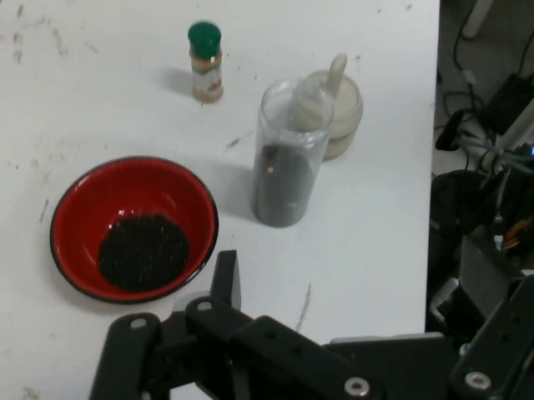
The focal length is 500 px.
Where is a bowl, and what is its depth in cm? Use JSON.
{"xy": [134, 227], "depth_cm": 53.4}
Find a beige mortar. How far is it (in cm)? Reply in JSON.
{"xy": [342, 115], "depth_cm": 53.7}
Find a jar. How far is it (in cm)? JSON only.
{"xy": [289, 152], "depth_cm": 42.3}
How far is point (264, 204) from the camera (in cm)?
52.2
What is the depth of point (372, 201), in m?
0.58
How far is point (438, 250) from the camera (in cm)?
102.0
